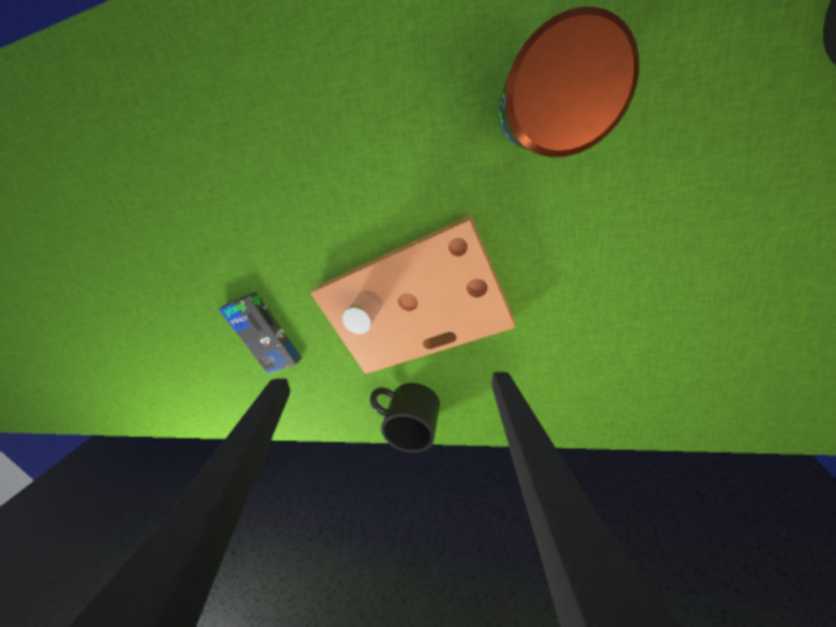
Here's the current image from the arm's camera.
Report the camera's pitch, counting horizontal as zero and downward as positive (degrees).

59

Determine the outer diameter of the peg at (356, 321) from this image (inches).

1.2

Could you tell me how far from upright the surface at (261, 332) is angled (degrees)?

90

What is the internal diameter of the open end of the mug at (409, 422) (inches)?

2.5

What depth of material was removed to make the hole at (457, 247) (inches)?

0.6

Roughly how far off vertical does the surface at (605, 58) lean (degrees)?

90

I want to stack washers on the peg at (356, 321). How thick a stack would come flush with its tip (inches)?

1.7

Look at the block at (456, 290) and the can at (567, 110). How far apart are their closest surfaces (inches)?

2.8

